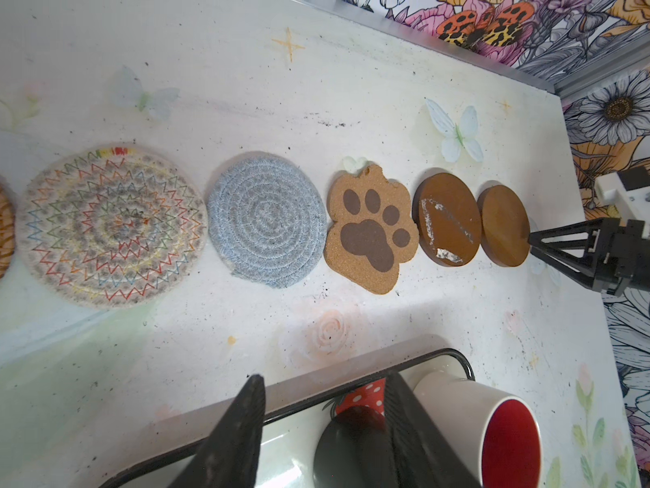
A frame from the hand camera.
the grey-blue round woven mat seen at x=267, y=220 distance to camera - 23 centimeters
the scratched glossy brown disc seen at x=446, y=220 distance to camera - 33 centimeters
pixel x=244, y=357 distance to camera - 22 centimeters
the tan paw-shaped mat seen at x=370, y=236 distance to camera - 28 centimeters
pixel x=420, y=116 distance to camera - 35 centimeters
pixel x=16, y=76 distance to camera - 18 centimeters
